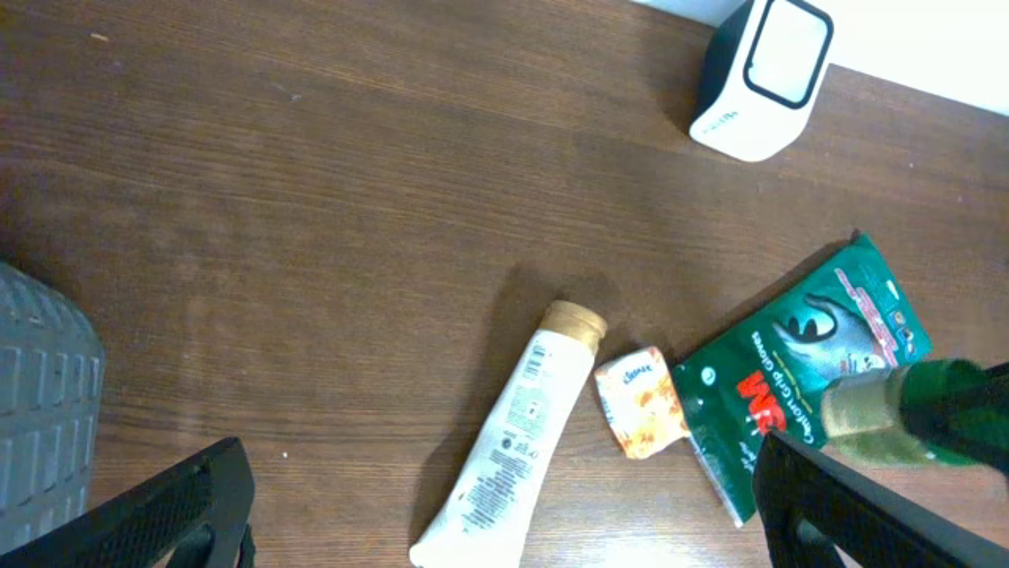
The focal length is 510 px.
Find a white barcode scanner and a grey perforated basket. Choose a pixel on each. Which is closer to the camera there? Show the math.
White barcode scanner: at (765, 60), depth ~ 43.2 cm
Grey perforated basket: at (51, 347), depth ~ 22.1 cm
Compare the depths: 22.1 < 43.2
Closer to the camera: grey perforated basket
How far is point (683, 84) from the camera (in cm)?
49.6
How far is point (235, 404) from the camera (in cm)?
33.4
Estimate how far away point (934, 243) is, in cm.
57.4
